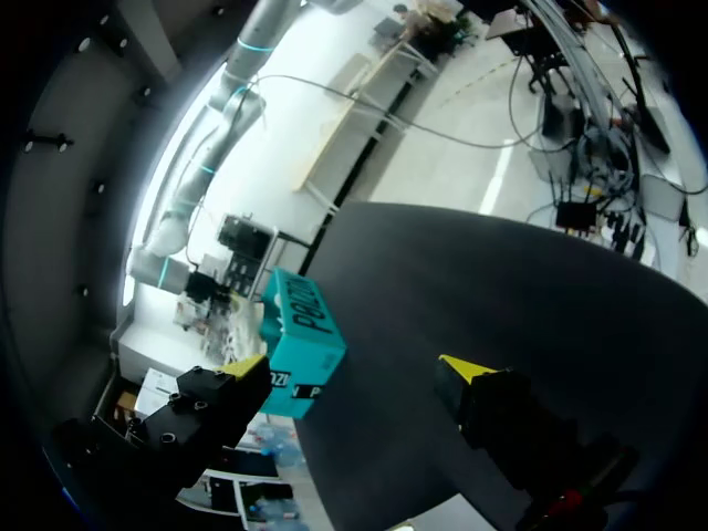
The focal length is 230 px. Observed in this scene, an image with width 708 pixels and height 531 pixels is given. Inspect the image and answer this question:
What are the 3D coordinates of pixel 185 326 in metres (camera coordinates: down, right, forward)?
(0.859, -2.627, 2.852)

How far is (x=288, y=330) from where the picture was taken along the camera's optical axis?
0.47 meters

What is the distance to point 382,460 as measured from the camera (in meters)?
0.31

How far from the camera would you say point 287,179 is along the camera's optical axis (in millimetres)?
2822

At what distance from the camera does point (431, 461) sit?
240mm

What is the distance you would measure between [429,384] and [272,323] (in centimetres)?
71.0

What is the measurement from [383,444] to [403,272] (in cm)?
33.5

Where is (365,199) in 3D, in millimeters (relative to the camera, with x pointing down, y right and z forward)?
(-852, 127, 2689)

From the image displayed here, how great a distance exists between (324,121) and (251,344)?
313.8cm

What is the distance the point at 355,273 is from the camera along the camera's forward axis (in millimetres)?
632

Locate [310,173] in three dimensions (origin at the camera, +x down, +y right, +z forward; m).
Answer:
(-1.087, -0.494, 2.396)

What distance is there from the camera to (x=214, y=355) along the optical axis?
9.781 feet

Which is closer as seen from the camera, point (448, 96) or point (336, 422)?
point (336, 422)

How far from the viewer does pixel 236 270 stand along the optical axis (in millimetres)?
2609

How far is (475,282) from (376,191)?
7.906 ft

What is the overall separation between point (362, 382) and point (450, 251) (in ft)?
1.01

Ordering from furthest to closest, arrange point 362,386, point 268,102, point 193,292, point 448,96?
point 268,102, point 448,96, point 193,292, point 362,386

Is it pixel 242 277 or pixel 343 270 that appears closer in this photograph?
pixel 343 270

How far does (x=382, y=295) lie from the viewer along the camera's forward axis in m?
0.50

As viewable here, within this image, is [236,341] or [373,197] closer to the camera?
[236,341]

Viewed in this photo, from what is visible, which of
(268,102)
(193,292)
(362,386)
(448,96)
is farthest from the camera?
(268,102)

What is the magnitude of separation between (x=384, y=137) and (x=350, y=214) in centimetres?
281.4

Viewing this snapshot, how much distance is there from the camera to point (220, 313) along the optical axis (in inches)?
110.92
